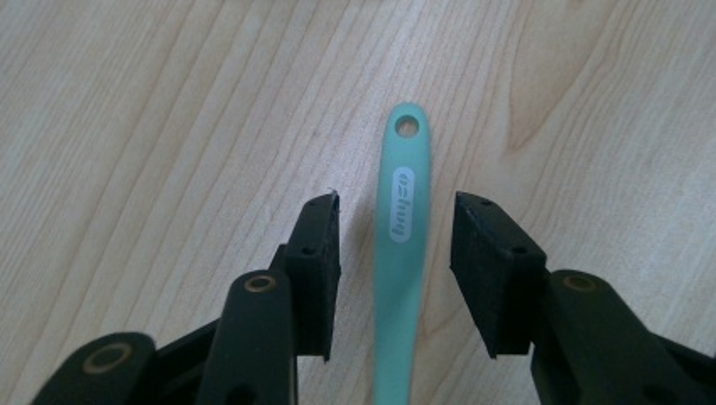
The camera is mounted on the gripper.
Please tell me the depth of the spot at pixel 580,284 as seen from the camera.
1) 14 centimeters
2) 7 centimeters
2
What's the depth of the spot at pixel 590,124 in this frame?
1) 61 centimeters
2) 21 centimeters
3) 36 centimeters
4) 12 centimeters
4
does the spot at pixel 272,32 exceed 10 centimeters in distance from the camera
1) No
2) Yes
2
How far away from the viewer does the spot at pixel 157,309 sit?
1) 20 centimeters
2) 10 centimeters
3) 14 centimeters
3
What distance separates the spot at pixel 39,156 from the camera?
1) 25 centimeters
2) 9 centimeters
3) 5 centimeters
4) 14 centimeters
4
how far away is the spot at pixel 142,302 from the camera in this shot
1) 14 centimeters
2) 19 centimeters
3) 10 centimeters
1
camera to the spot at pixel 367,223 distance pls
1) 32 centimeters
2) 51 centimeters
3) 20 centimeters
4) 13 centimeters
4
